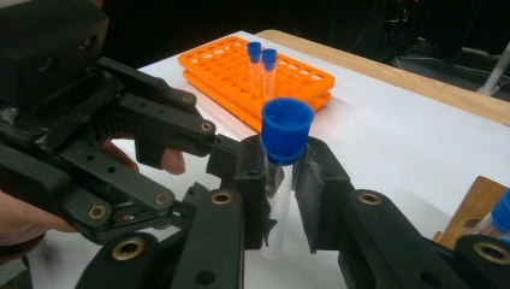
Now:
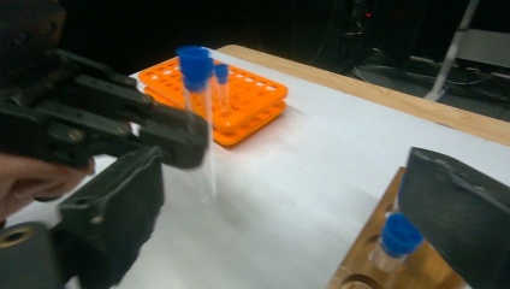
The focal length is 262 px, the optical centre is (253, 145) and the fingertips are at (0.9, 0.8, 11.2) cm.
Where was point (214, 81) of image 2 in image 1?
[259, 67]
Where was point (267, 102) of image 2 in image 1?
[312, 93]
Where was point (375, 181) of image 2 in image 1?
[435, 187]
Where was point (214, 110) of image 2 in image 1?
[256, 97]
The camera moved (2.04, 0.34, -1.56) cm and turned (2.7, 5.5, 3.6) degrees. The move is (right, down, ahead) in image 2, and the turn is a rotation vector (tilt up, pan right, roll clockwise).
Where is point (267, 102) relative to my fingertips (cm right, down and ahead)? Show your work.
Same point in image 1: (312, 93)
Lens distortion: small
Without the rotation = (312, 93) rotated by (-2.7, -5.5, -3.6) degrees = (283, 104)
Shift in x = 283 - 267 = 16 px
Pixels from centre = 283 - 253 = 30 px
Depth = (focal length * move right - pixels from centre * move ahead) / shift = (262 * 2.04 - 30 * (-1.56)) / 16 = (534.48 - (-46.8)) / 16 = 581.28 / 16 = 36.3 cm
Right of the camera = (x - centre x) * depth / focal length = (267 - 253) * 36.3 / 262 = 1.9 cm
Down from the camera = (y - centre y) * depth / focal length = (102 - 145) * 36.3 / 262 = -6.0 cm
From the fingertips = (right, down, depth) - fingertips = (1.9, -6.0, 36.3) - (0.9, 0.8, 11.2) = (1.0, -6.8, 25.1) cm
If I closed now, would that point be between the fingertips? no
